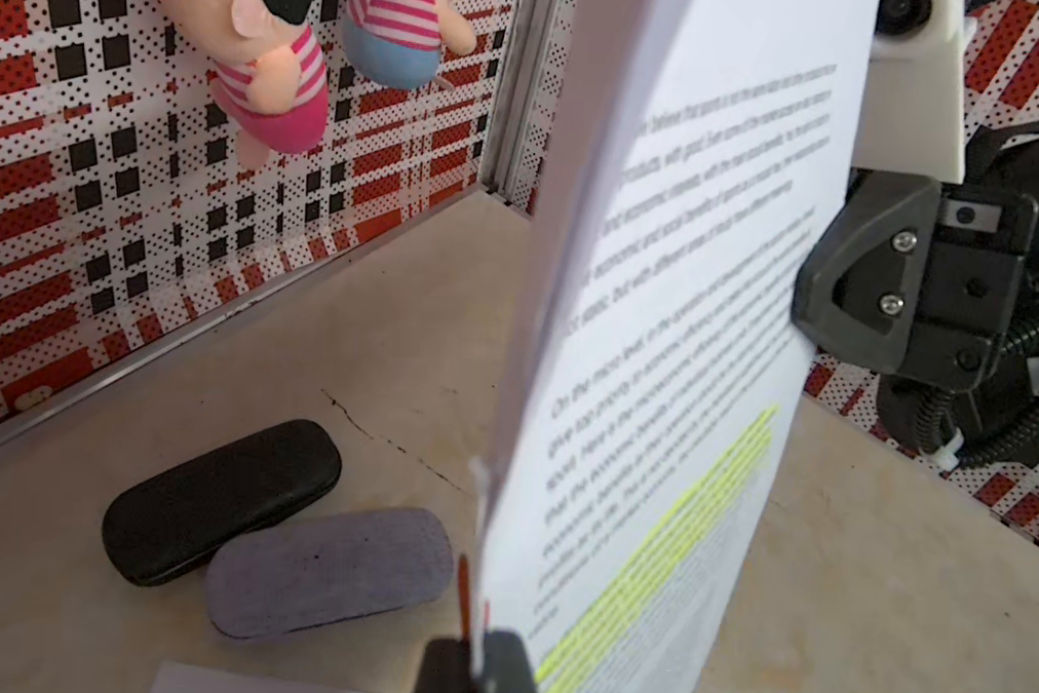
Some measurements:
What is the real-world size of the grey case located at <316, 572> at its longest?
(1) 38.3 inches (2) 20.9 inches (3) 6.2 inches (4) 11.4 inches
-> (3) 6.2 inches
Do you know how wide the black case located at <262, 477> is?
(1) 5.6 inches (2) 3.6 inches (3) 1.5 inches (4) 2.3 inches
-> (4) 2.3 inches
What depth does the camera see the grey case located at <316, 572> at?
(1) 10.4 inches (2) 6.2 inches (3) 17.4 inches
-> (3) 17.4 inches
What distance is the black case located at <262, 477> from the camera at?
(1) 28.5 inches (2) 19.3 inches (3) 13.0 inches (4) 8.8 inches
-> (2) 19.3 inches
